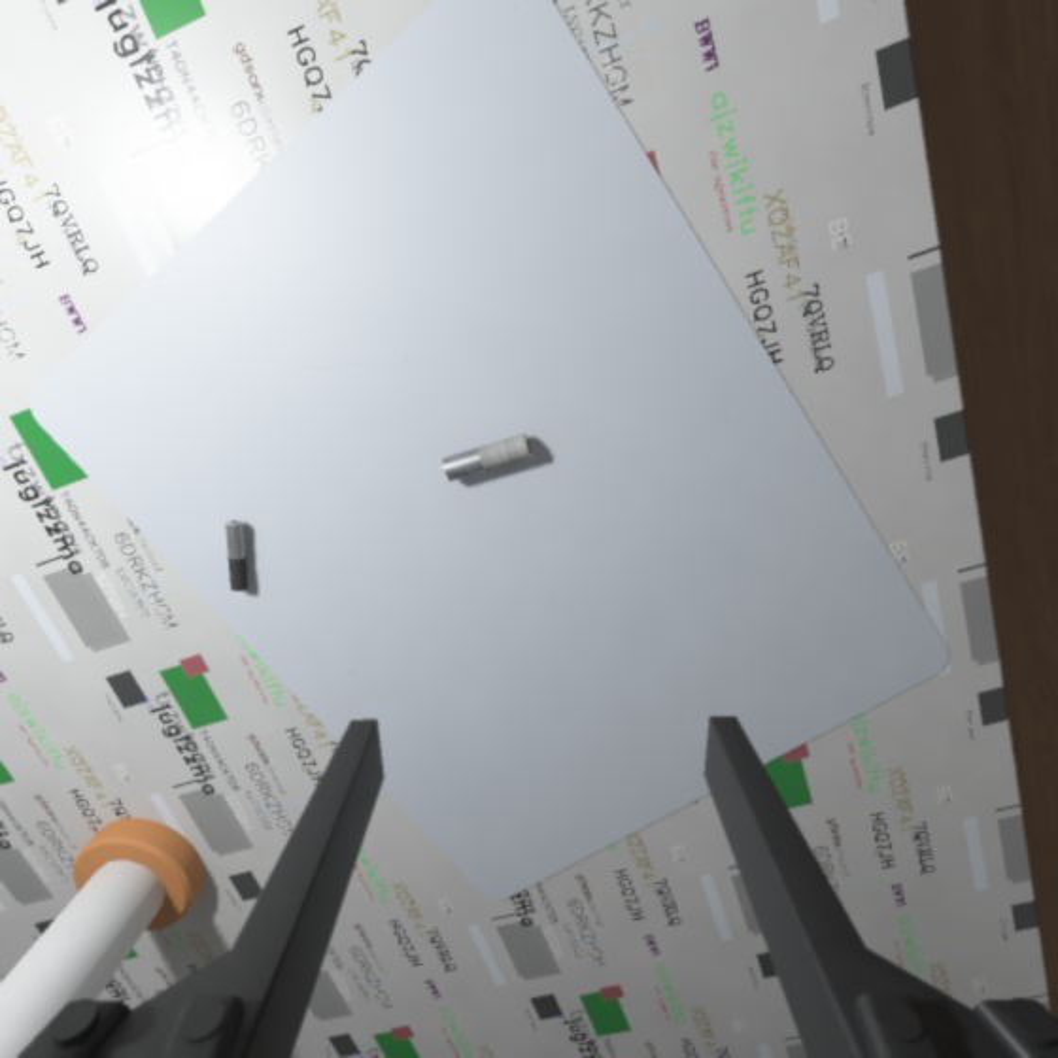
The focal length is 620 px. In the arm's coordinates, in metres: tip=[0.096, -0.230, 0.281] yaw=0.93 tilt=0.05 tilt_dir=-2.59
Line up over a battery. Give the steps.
Battery: at (486, 458)
Going straight down, the gripper lands at: (557, 479)
Gap right in the picture ≈ -0.039 m
Gap up in the picture ≈ 0.016 m
Picture right, in the arm's axes = (cos(yaw), sin(yaw)) = (cos(0.93), sin(0.93)) = (0.598, 0.802)
Picture up, in the arm's axes = (-sin(yaw), cos(yaw)) = (-0.802, 0.598)
Move = gap right × picture right + gap up × picture up = -0.039 × (0.598, 0.802) + 0.016 × (-0.802, 0.598) = (-0.036, -0.022) m
Goal = tip + move = (0.096, -0.230) + (-0.036, -0.022) = (0.060, -0.252) m
Distance to move = √((-0.036)² + (-0.022)²) = 0.042 m
Lined up before the move (within 0.02 m)? 0.042 ≥ 0.02, so no
